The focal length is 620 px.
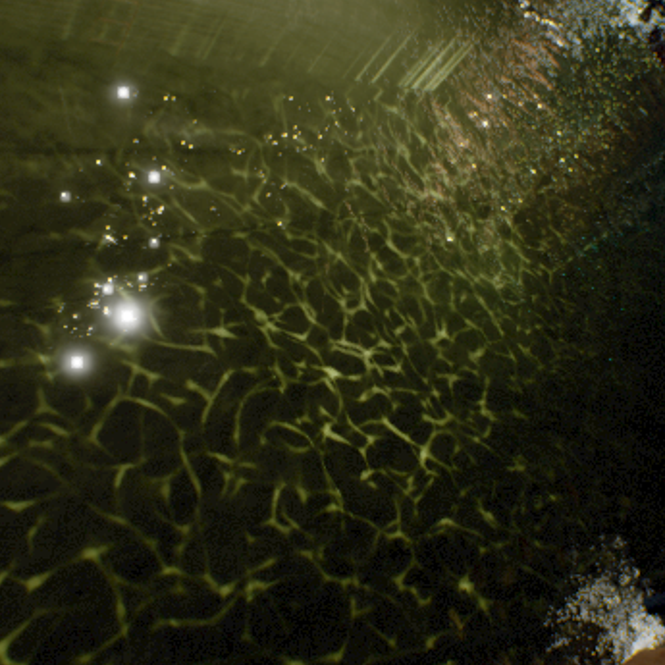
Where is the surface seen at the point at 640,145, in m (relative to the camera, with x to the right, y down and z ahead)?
(8.07, -4.87, 15.64)

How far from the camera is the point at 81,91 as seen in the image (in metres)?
7.90

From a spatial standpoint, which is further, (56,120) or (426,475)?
(426,475)

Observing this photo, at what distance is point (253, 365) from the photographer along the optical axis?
806 cm

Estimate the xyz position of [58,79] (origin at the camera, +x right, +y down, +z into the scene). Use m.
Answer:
(-3.30, -3.07, 7.69)

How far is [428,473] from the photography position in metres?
8.97

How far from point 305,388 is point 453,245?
5.99 meters

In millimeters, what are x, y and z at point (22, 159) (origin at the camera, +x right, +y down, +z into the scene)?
(-3526, -1984, 7265)

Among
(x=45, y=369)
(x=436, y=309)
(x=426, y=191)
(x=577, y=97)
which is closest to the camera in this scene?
(x=45, y=369)

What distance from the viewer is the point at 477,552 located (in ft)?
27.6

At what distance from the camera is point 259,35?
9288 millimetres

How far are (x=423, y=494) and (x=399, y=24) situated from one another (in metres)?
7.99

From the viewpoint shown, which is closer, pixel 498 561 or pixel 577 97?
pixel 498 561

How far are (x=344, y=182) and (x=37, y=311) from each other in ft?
19.7

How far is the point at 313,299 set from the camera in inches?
378

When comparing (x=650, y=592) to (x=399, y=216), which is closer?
(x=650, y=592)

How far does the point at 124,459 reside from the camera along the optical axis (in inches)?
262

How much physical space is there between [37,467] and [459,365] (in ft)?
23.1

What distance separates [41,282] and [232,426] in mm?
2670

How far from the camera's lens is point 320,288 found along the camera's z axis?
9813 mm

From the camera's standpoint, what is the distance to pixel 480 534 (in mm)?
8663

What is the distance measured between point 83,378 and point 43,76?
370 cm

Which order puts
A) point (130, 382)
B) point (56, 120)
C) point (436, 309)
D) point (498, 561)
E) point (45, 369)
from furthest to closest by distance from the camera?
point (436, 309) > point (498, 561) > point (56, 120) > point (130, 382) > point (45, 369)
